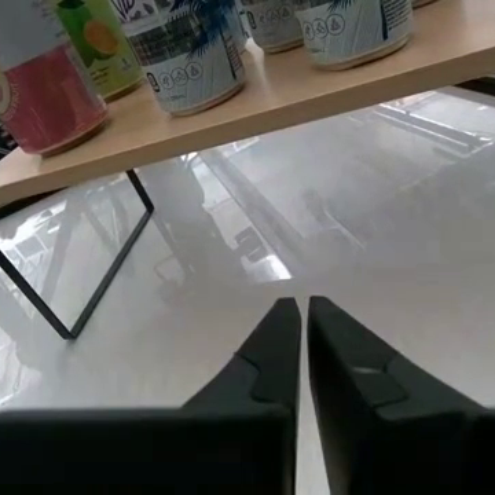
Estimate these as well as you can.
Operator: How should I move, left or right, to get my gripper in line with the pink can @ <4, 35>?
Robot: left
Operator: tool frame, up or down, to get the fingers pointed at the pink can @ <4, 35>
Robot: up
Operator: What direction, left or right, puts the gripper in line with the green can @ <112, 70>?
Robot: left
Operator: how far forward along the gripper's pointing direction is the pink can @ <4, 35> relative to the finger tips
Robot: approximately 182 mm
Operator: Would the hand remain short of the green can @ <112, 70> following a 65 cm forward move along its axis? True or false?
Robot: false
